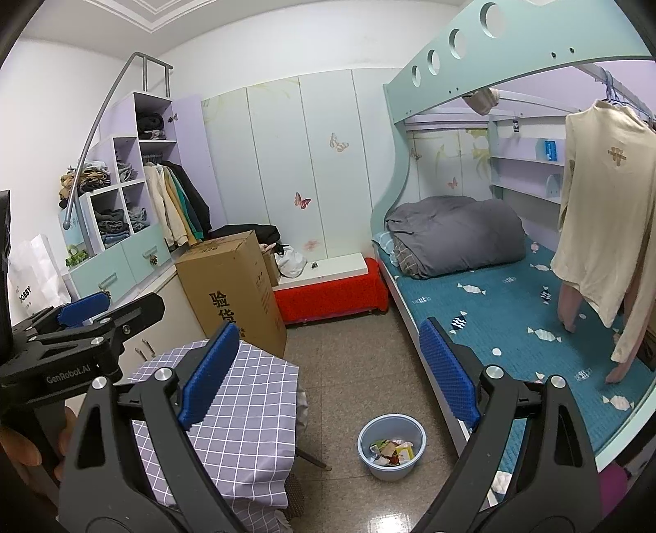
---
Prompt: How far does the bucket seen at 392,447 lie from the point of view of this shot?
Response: 0.78 metres

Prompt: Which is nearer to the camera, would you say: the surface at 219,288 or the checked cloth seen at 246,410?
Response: the checked cloth seen at 246,410

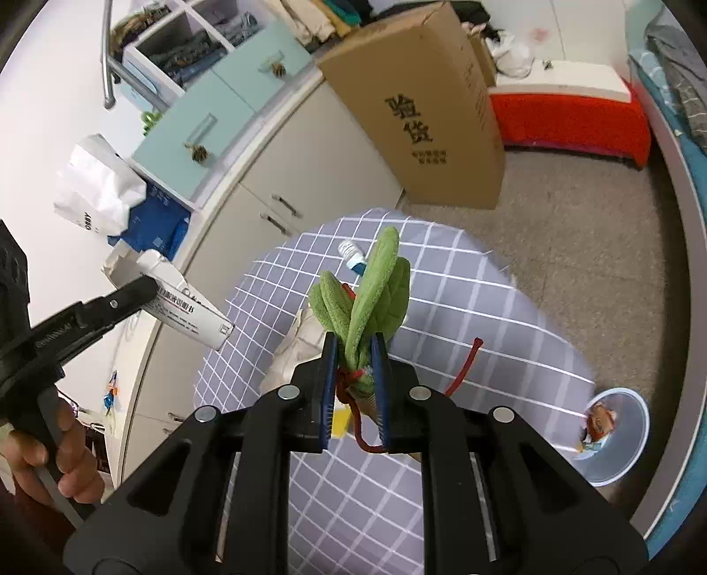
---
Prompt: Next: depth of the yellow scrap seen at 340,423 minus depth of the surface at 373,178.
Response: -0.88 metres

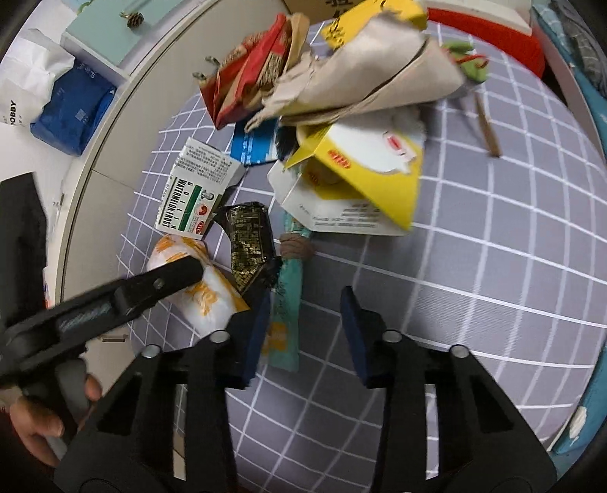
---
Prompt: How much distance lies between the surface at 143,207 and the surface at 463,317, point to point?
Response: 0.51 metres

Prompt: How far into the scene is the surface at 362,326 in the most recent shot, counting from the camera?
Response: 0.09 metres

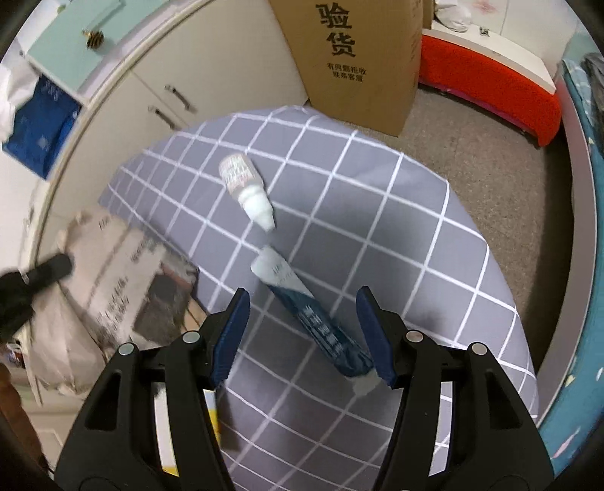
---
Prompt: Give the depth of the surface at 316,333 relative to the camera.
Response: 0.12 metres

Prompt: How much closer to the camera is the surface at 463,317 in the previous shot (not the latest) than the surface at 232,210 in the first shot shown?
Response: 1.73 metres

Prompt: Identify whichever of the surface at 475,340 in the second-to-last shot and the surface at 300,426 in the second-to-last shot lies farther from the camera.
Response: the surface at 300,426 in the second-to-last shot

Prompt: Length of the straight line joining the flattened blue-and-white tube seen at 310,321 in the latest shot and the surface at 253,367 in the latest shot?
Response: 0.05 metres

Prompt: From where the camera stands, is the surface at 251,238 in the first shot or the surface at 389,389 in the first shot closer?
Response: the surface at 389,389 in the first shot

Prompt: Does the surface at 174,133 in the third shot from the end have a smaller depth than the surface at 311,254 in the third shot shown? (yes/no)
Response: no

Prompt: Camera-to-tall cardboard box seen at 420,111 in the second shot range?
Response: 0.78 metres

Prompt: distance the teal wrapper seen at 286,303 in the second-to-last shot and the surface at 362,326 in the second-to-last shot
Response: 0.12 metres

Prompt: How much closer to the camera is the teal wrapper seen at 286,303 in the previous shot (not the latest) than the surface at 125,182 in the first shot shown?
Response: 0.82 metres

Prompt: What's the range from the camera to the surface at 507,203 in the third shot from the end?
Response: 1.03 metres

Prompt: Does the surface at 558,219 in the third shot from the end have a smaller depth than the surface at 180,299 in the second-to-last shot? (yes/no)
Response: no

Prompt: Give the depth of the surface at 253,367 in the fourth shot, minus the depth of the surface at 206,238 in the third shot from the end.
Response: -0.53 metres

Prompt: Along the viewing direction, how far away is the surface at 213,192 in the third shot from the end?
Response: 0.74 metres

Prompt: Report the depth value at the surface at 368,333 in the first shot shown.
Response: 1.67 metres

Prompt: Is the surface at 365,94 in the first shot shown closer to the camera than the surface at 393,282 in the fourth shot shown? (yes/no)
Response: no

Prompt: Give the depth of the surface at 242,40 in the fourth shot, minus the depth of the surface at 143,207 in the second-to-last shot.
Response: 0.15 metres

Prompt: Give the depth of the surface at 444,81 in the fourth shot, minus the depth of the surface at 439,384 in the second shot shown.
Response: 0.52 metres

